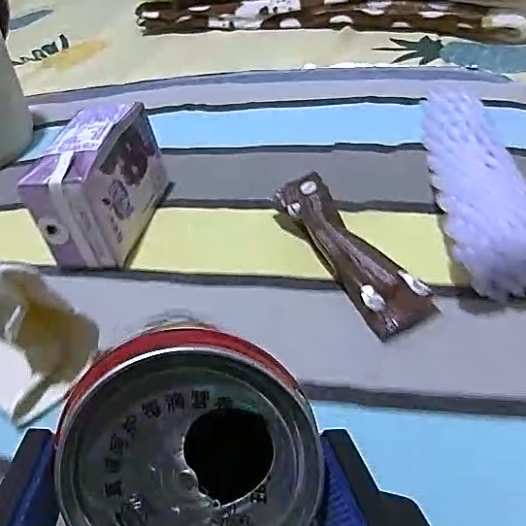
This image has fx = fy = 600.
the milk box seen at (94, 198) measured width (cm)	8
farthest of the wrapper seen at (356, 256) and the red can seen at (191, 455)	wrapper
